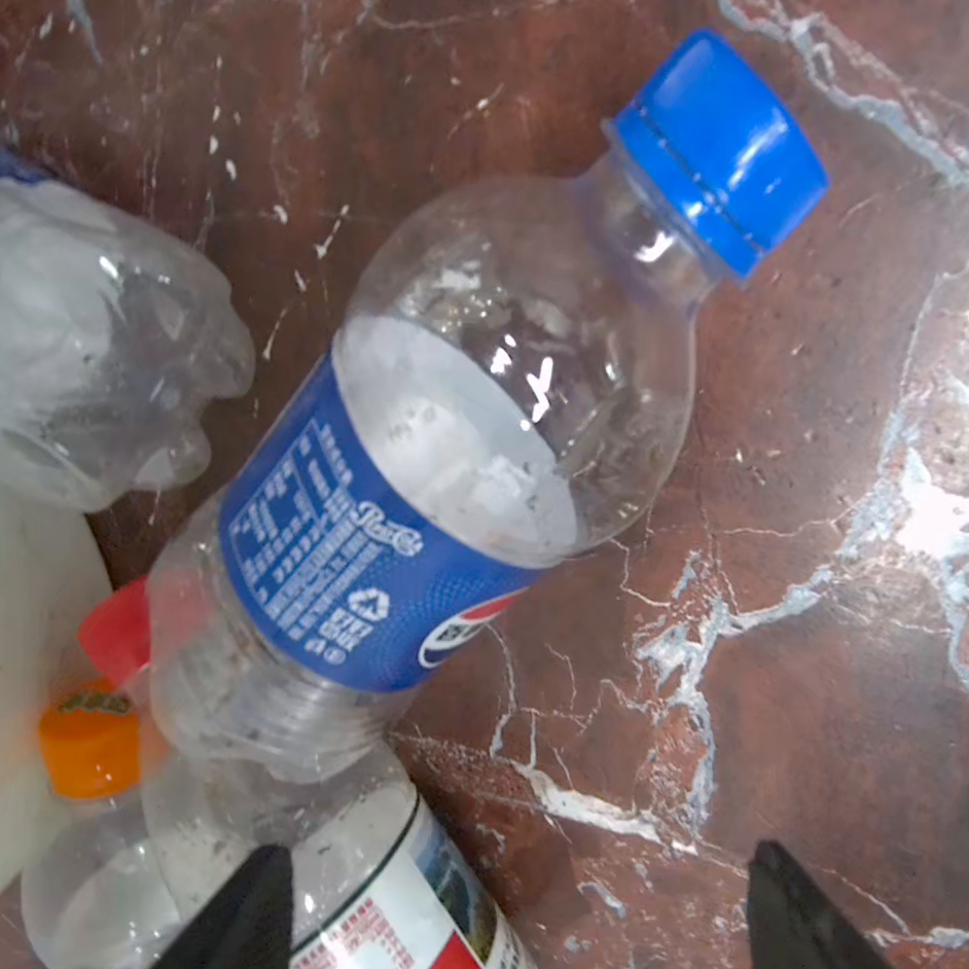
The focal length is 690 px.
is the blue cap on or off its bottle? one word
On
Do you know how wide the blue-capped Pepsi bottle at (443, 474) is?
60 millimetres
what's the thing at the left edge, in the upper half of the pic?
a clear plastic bottle
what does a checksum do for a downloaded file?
It lets you check that the file wasn't corrupted or changed along the way.
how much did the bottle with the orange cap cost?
Can't tell, the photo doesn't show what anyone paid for it.
